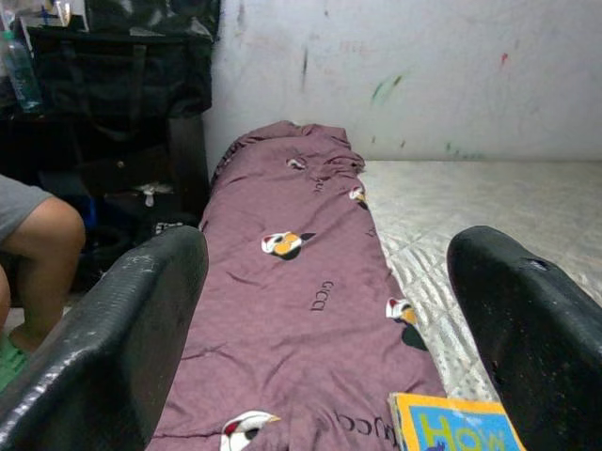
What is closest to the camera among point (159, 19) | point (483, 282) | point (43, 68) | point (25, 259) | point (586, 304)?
point (586, 304)

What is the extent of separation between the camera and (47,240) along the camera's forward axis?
772 millimetres

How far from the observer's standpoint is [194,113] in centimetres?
108.1

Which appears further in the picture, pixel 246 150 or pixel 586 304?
pixel 246 150

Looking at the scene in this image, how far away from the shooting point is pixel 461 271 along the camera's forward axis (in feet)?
0.31

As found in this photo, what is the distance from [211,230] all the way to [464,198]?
74.7 cm

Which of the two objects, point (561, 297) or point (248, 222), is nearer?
point (561, 297)

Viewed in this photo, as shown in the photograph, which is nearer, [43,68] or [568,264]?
[568,264]

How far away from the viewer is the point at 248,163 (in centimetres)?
119.1

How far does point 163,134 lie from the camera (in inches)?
42.09

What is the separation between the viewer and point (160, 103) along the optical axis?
1.01 meters

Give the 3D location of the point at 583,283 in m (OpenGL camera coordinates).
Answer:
(0.555, -0.116, -0.754)

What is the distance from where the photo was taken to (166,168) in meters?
1.12

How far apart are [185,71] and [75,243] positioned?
1.719 ft

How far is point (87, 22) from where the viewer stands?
1.22 metres

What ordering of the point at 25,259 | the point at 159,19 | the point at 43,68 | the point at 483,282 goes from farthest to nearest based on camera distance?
the point at 159,19 > the point at 43,68 > the point at 25,259 > the point at 483,282

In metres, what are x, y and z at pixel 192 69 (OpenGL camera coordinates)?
(-0.303, 0.424, -1.035)

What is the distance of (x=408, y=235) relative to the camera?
933 millimetres

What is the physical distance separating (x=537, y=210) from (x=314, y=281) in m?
0.74

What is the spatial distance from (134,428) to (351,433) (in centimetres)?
42.0

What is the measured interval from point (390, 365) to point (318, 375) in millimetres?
113

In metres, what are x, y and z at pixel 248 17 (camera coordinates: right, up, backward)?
(-0.183, 0.688, -1.260)

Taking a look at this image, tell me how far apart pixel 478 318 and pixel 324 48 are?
137.4 cm
